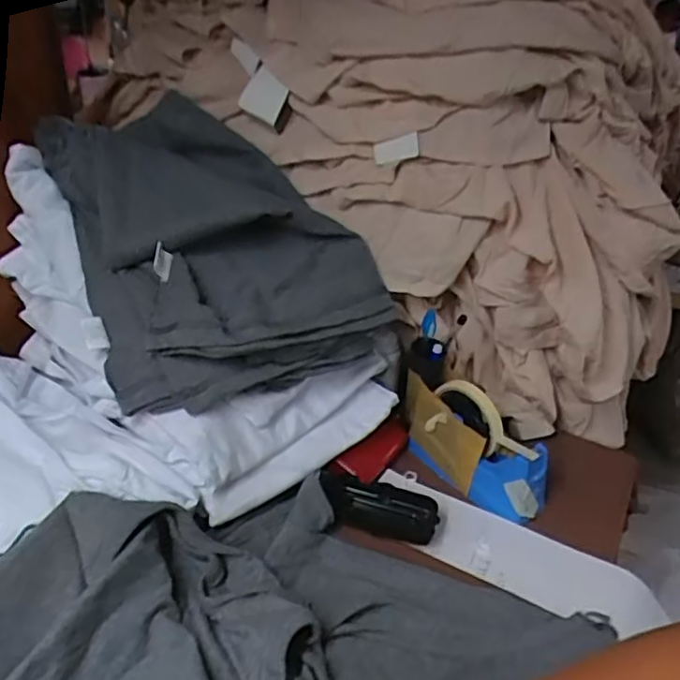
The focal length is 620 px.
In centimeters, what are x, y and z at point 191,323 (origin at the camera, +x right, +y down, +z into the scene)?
(-13.7, -1.5, 57.6)

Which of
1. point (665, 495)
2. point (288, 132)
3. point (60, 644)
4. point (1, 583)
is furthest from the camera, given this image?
point (665, 495)

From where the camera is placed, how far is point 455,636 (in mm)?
516

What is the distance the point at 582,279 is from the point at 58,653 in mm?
590

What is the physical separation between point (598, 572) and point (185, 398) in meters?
0.417

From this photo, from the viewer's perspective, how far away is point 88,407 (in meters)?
0.638

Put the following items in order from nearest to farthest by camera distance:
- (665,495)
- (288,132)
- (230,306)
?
(230,306), (288,132), (665,495)

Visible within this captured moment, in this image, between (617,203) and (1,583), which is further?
(617,203)

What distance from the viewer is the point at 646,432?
1.733 m

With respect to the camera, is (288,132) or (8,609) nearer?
(8,609)

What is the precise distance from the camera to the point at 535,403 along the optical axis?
721mm

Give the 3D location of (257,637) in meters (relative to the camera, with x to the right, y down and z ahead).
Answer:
(-0.063, 0.225, 0.471)

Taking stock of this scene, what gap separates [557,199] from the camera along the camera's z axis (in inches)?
26.55

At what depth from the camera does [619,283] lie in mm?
689

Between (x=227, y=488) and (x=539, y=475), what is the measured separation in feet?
1.009

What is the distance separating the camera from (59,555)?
511mm

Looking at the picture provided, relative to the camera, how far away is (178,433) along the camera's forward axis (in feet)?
1.926

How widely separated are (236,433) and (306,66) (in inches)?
15.04

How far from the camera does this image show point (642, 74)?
677 millimetres

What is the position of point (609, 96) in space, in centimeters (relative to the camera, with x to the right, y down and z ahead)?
(28.2, -25.6, 65.2)

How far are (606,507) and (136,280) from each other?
1.806ft

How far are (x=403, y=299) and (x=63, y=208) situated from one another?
0.383m
